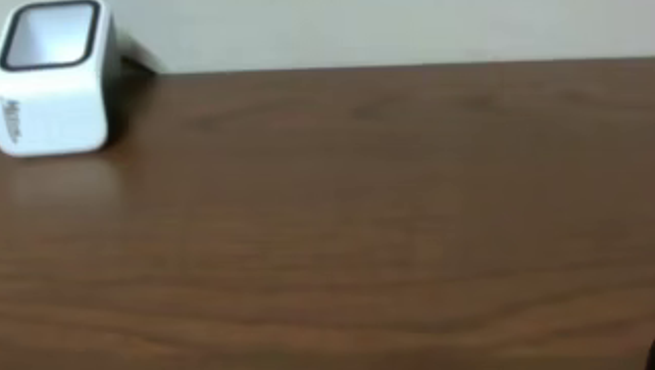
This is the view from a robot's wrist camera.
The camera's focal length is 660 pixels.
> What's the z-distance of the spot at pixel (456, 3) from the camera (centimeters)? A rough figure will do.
57 cm or so.
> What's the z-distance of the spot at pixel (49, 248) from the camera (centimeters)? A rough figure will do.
40 cm or so.
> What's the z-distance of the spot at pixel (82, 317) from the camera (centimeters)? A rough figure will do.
35 cm or so.
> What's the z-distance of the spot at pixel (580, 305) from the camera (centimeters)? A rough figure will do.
34 cm or so.
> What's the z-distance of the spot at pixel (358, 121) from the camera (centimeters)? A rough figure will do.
52 cm or so.
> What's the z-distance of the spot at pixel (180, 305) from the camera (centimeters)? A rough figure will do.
35 cm or so.
